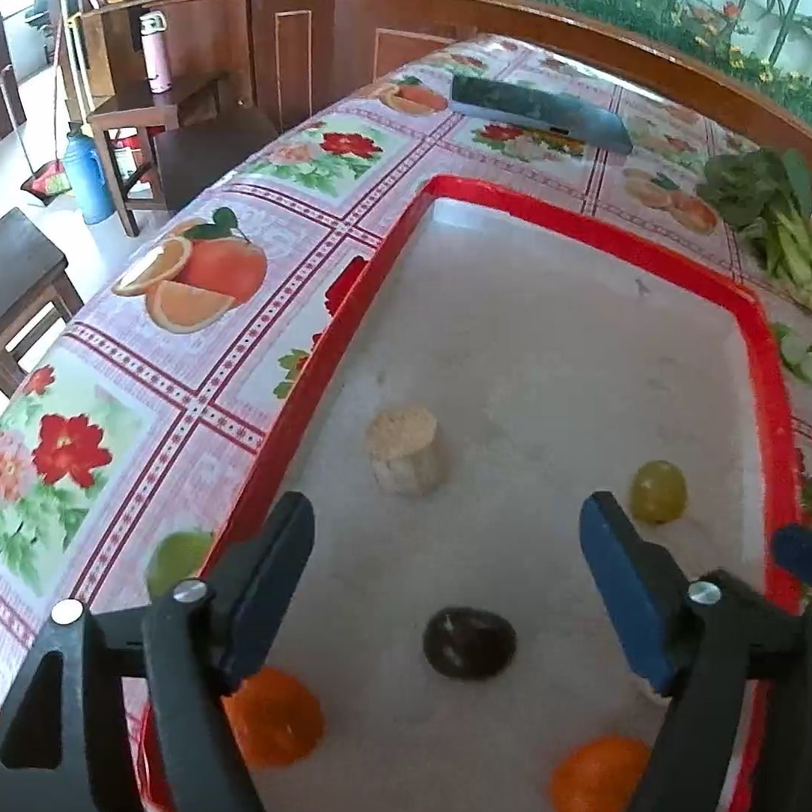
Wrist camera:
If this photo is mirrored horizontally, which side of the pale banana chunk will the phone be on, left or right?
left
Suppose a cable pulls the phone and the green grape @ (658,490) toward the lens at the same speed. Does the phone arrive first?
no
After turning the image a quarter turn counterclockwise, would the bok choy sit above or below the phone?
above
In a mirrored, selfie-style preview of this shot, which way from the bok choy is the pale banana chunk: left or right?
right
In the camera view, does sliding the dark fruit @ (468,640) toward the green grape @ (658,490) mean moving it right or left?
right
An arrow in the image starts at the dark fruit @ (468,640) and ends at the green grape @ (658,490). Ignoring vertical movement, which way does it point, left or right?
right
